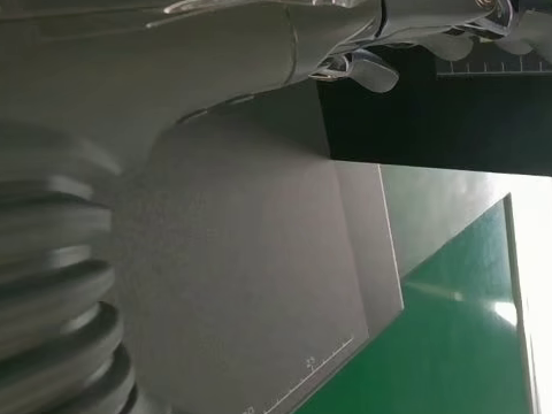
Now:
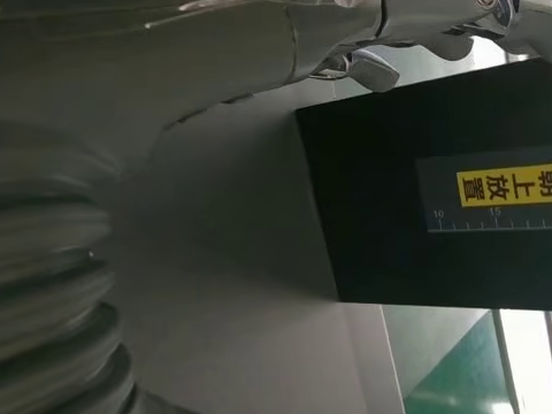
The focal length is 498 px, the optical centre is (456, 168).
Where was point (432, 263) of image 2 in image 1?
[438, 116]
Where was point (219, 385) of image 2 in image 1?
[178, 231]
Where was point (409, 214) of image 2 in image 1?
[414, 53]
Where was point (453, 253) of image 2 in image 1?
[464, 103]
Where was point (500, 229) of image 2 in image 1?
[525, 73]
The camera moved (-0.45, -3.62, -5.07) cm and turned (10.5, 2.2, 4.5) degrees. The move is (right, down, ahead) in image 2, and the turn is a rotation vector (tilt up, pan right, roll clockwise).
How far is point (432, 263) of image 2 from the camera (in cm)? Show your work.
Same point in image 1: (438, 116)
Lens distortion: small
With the camera's turn undone = (438, 116) rotated by (-10.5, -2.2, -4.5) degrees = (418, 210)
Parallax in y = 210 - 263 = -53 px
Pixels from centre = 210 - 168 = 42 px
Depth = (focal length * move down - pixels from centre * move ahead) / parallax = (498 * (-3.62) - 42 * (-5.07)) / (-53) = (-1802.76 - (-212.94)) / (-53) = -1589.82 / (-53) = 30.0 cm
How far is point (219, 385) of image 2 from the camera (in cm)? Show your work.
Same point in image 1: (178, 231)
Lens distortion: small
With the camera's turn undone = (178, 231) rotated by (-10.5, -2.2, -4.5) degrees = (149, 354)
Parallax in x = 149 - 219 = -70 px
Pixels from centre = 149 - 456 = -307 px
Depth = (focal length * move right - pixels from centre * move ahead) / parallax = (498 * (-0.45) - (-307) * (-5.07)) / (-70) = (-224.1 - 1556.49) / (-70) = -1780.59 / (-70) = 25.4 cm
